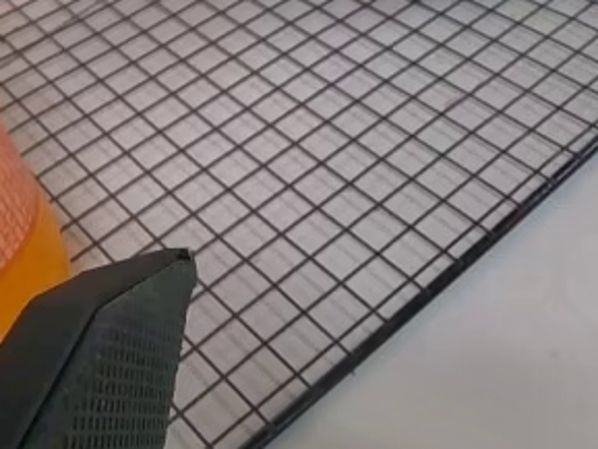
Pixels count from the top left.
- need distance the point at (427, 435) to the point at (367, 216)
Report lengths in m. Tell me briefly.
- Straight line: 0.068 meters.
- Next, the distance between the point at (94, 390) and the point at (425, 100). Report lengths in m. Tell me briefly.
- Around 0.193 meters, point to point.
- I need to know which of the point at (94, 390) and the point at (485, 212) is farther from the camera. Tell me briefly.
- The more distant is the point at (485, 212).
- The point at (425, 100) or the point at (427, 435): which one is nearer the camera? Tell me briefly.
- The point at (427, 435), by the look of it.
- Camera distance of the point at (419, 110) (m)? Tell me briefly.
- Close to 0.250 meters.
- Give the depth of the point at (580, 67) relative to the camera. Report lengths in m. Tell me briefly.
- 0.249 meters, roughly.
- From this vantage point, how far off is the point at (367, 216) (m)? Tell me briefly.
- It's roughly 0.228 meters from the lens.
